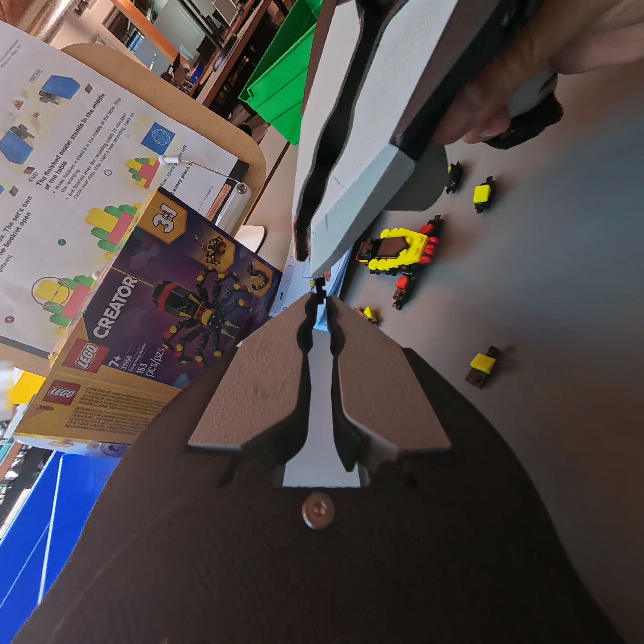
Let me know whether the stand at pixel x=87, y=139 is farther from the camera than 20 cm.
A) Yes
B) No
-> A
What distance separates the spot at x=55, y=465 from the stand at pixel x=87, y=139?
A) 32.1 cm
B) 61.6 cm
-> A
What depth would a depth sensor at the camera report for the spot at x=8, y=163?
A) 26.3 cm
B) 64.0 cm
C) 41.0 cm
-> A
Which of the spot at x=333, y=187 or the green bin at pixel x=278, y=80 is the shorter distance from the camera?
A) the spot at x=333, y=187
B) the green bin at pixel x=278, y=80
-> A
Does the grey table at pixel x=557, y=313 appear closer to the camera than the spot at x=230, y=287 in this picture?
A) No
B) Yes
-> B
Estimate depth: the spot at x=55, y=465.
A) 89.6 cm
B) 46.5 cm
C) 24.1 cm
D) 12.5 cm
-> C
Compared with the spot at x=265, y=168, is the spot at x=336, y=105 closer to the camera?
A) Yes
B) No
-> A
